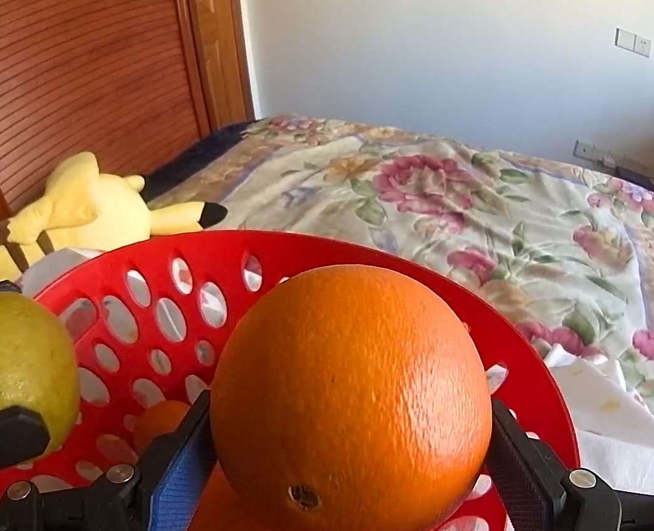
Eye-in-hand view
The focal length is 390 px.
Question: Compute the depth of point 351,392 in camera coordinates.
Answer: 7.2 centimetres

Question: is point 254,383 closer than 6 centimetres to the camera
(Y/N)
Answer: N

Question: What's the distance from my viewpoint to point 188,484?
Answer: 8.0 centimetres

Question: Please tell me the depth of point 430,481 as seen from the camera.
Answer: 6.9 centimetres

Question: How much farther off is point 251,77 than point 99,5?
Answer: 142.1 centimetres

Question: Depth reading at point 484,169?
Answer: 96.9 centimetres

